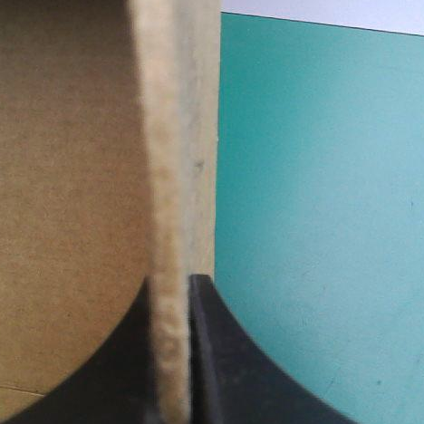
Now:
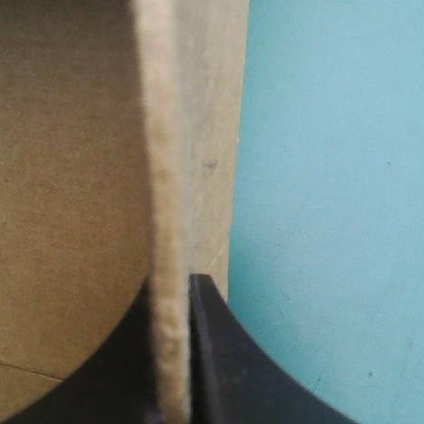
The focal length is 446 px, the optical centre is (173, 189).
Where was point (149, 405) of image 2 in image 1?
on the gripper
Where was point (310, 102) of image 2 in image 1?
[339, 148]
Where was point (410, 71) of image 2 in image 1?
out of view
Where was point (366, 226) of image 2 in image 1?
[382, 254]
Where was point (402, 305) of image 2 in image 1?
[411, 325]
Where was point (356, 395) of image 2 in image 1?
[364, 400]
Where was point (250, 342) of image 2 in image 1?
on the gripper
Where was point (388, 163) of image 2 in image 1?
[405, 202]
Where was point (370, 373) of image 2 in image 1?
[378, 382]
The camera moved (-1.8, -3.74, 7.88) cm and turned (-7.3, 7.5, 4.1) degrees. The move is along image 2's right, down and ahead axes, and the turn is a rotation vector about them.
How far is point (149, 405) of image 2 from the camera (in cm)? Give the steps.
In image 1: it moves with the camera, so can't triangulate
Estimated depth ≈ 6.4 cm
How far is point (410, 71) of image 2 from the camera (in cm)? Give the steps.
In image 1: out of view, so can't triangulate
Estimated depth ≈ 40.7 cm
